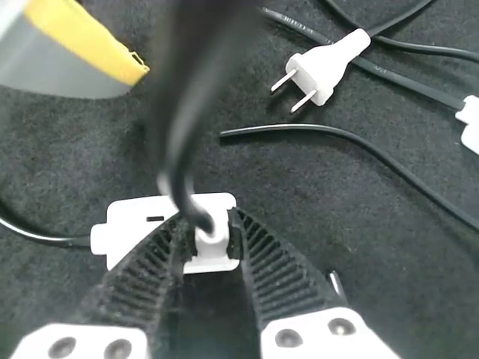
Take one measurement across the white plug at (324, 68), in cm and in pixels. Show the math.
Physical span ≈ 1.9 cm
Endpoints: (303, 53), (340, 80)
Apparent span = √((340 - 303)² + (80 - 53)²) = 46 px
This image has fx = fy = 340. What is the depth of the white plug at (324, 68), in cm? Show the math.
Distance from the camera = focal length · physical span / apparent span = 340 · 1.9 / 46 = 14.0 cm
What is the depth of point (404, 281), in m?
0.15
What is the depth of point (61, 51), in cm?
8.7
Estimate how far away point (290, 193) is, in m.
0.15
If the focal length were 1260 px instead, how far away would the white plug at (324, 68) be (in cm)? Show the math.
Distance from the camera = focal length · physical span / apparent span = 1260 · 1.9 / 46 = 52.0 cm
